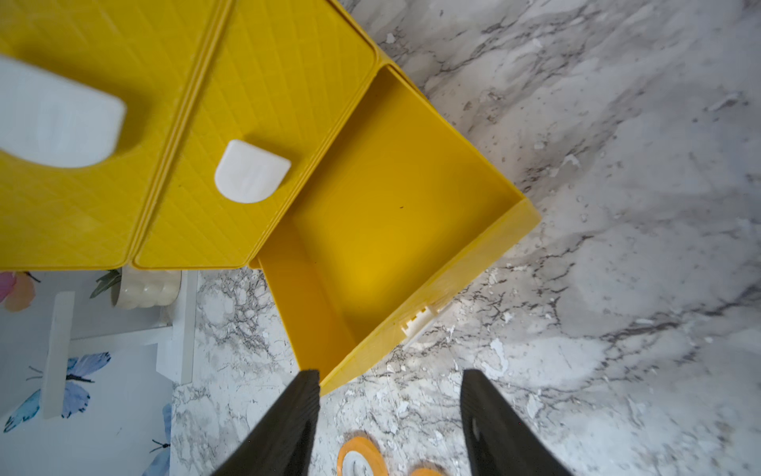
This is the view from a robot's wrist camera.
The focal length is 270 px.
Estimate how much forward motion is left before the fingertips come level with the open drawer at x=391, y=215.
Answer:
Roughly 0.147 m
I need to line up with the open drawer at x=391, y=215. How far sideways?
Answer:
Right: 0.006 m
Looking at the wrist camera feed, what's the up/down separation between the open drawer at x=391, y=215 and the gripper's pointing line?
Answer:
Up: 0.002 m
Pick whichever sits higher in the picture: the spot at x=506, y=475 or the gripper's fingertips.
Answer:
The gripper's fingertips
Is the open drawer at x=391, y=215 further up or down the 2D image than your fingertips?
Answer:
Up
